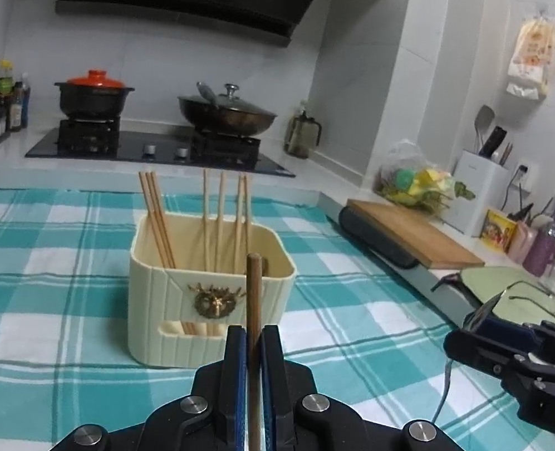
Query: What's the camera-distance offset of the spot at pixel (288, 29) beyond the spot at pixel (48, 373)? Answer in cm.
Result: 90.3 cm
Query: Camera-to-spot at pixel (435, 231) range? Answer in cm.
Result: 78.3 cm
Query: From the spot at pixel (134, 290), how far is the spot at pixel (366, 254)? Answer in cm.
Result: 57.4 cm
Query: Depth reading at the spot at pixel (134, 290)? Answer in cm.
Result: 28.8 cm
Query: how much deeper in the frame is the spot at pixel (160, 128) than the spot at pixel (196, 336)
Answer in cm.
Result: 89.4 cm
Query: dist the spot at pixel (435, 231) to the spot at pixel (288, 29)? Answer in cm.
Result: 91.0 cm
